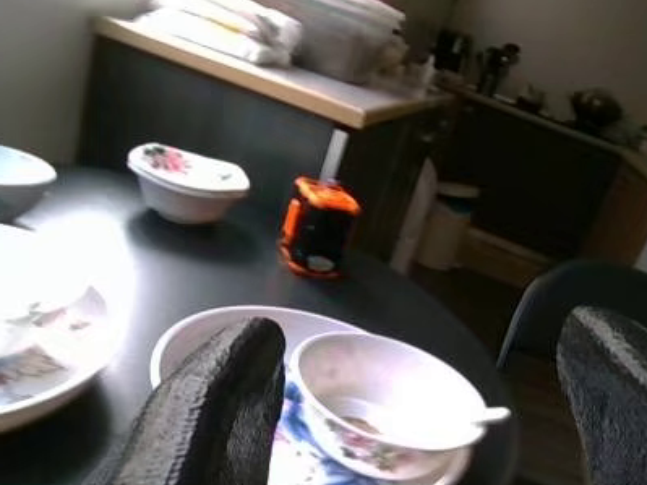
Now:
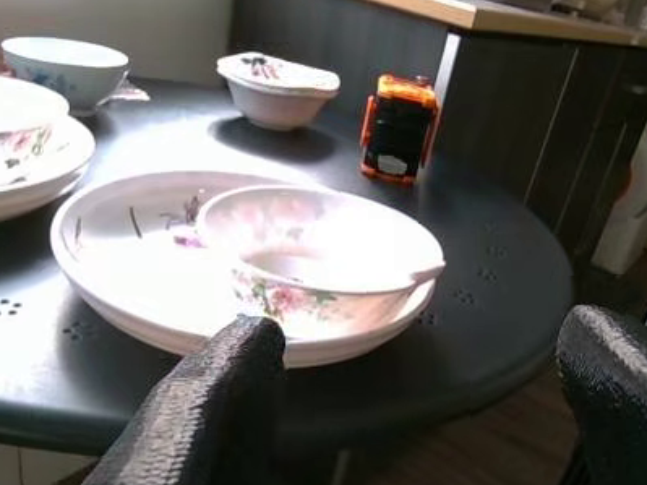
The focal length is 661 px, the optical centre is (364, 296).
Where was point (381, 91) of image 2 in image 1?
[312, 199]
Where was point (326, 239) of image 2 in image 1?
[361, 377]
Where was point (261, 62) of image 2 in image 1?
[160, 152]
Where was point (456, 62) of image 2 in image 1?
[344, 155]
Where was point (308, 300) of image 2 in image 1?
[425, 460]
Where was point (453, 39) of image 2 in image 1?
[340, 135]
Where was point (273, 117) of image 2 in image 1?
[190, 215]
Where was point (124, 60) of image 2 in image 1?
[50, 172]
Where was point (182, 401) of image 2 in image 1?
on the gripper
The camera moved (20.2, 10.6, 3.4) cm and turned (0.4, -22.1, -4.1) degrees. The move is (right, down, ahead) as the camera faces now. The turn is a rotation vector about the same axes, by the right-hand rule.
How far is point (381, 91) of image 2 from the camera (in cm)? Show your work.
In image 1: (312, 199)
Lens distortion: small
Corrected for the turn = (312, 199) rotated by (-0.4, 22.1, 4.1) degrees = (581, 205)
Disparity in x = 581 - 381 = 200 px
Pixels from centre = 581 - 364 = 217 px
Depth = (focal length * move right - pixels from centre * move ahead) / disparity = (661 * 20.2 - 217 * 3.4) / 200 = (13352.2 - 737.8) / 200 = 12614.4 / 200 = 63.1 cm
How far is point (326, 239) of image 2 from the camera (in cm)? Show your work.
In image 1: (361, 377)
Lens distortion: small
Corrected for the turn = (361, 377) rotated by (-0.4, 22.1, 4.1) degrees = (622, 397)
Disparity in x = 622 - 326 = 296 px
Pixels from centre = 622 - 364 = 258 px
Depth = (focal length * move right - pixels from centre * move ahead) / disparity = (661 * 20.2 - 258 * 3.4) / 296 = (13352.2 - 877.2) / 296 = 12475 / 296 = 42.1 cm
